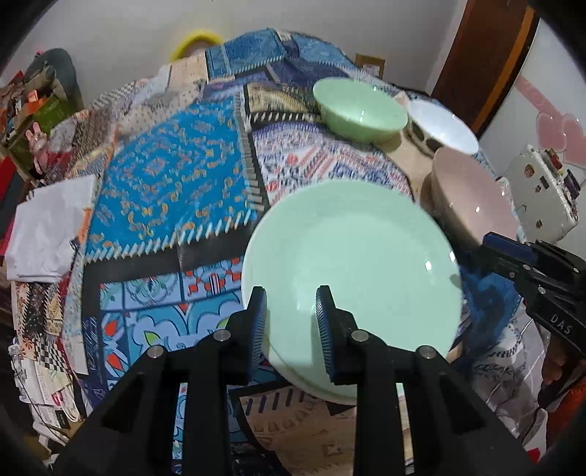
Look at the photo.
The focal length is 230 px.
the surface at <179, 140> observed depth: 27.4 centimetres.
the surface at <179, 140>–the surface at <136, 242> distance: 16.4 centimetres.
the surface at <216, 74> distance from lens: 54.0 centimetres.
farther from camera (the surface at <193, 196> vs the surface at <384, 366>): The surface at <193, 196>.
the surface at <438, 99> z-depth: 159.3 centimetres.
lens-to-surface at <126, 171> distance: 23.8 centimetres.
range to the surface at <136, 242>: 19.6 centimetres.
line length the surface at <126, 171> to the surface at <193, 196>: 12.9 centimetres.
